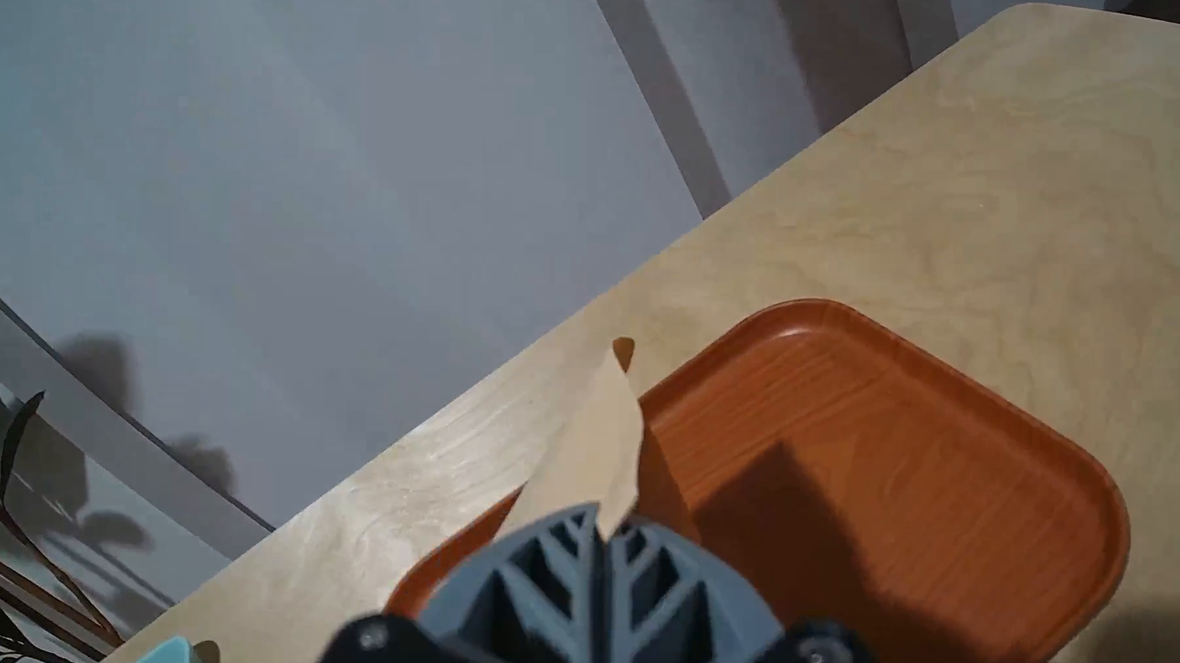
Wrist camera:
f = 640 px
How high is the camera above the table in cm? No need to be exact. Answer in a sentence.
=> The camera is at 20 cm.
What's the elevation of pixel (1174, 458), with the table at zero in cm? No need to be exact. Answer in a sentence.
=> It's 0 cm up.
